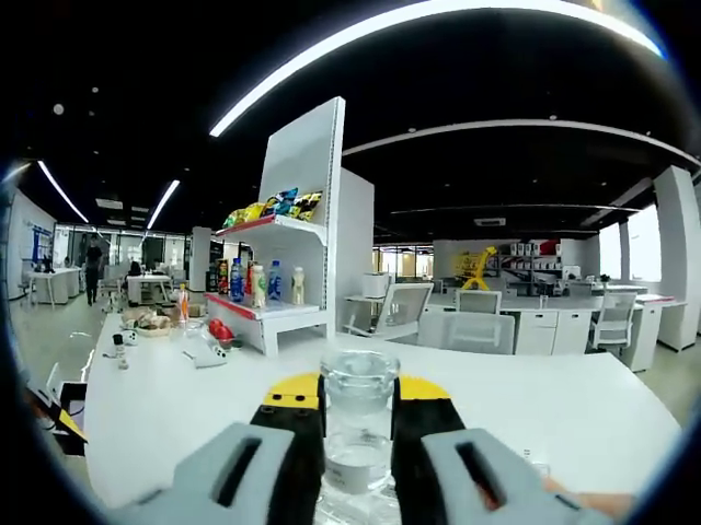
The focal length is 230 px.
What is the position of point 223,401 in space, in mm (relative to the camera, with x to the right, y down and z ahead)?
(-341, 348, 428)

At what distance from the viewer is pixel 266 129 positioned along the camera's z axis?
2456 millimetres

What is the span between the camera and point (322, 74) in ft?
5.426

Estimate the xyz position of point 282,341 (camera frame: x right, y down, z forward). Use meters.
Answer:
(-0.361, 0.363, 0.984)

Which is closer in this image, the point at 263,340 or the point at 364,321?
the point at 263,340

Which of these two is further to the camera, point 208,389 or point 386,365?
point 208,389

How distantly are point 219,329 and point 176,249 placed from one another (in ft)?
26.163

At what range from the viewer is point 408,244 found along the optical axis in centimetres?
582.5

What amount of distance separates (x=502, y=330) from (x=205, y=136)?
3.717 m

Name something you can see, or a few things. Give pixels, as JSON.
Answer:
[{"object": "bottle", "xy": [357, 421]}]

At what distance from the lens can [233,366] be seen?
643 millimetres

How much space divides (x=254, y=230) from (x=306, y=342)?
22.70 inches

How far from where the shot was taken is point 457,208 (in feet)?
15.896

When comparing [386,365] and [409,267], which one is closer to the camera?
[386,365]

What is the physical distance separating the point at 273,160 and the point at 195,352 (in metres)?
1.309

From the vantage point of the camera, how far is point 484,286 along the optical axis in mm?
2227

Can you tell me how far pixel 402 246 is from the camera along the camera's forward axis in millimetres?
5862

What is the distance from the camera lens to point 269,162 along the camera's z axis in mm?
1451
